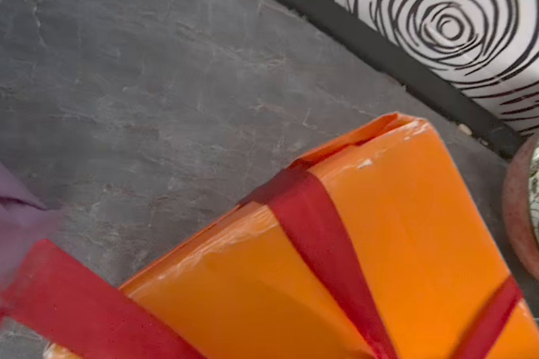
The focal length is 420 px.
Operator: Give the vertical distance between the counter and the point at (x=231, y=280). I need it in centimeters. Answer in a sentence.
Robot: It's 10.6 centimetres up.
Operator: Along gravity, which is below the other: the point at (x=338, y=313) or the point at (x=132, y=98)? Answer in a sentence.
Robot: The point at (x=132, y=98) is lower.
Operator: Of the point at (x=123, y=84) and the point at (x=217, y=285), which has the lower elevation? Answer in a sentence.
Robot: The point at (x=123, y=84) is lower.
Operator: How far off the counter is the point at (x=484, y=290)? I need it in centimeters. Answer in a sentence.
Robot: Its height is 10.8 centimetres.
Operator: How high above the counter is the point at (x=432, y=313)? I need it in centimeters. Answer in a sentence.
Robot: Its height is 10.9 centimetres.
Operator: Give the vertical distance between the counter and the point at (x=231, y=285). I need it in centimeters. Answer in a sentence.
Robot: Its height is 10.6 centimetres.
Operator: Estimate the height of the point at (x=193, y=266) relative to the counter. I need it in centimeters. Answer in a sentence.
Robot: It's 10.5 centimetres up.
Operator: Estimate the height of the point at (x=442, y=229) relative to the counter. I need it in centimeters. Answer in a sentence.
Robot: It's 10.8 centimetres up.
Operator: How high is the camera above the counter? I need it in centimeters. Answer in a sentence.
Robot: It's 24.2 centimetres up.
